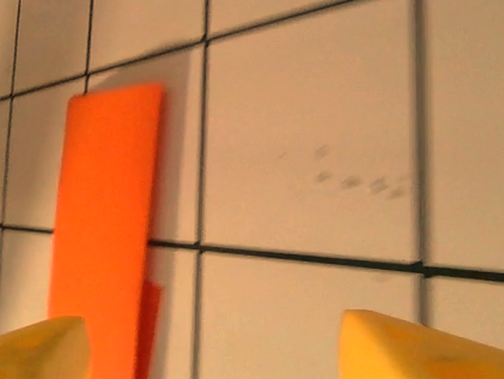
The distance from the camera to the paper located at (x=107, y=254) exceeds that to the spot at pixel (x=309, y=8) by 2.5 in.
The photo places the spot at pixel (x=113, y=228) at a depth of 10.2 in.
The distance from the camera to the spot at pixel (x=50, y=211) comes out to 11.8 in.
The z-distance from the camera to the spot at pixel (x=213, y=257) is 8.5 in.
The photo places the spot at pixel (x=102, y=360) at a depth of 9.9 in.
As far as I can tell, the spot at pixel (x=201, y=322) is 8.6 in from the camera.
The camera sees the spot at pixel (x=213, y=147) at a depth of 8.7 in.
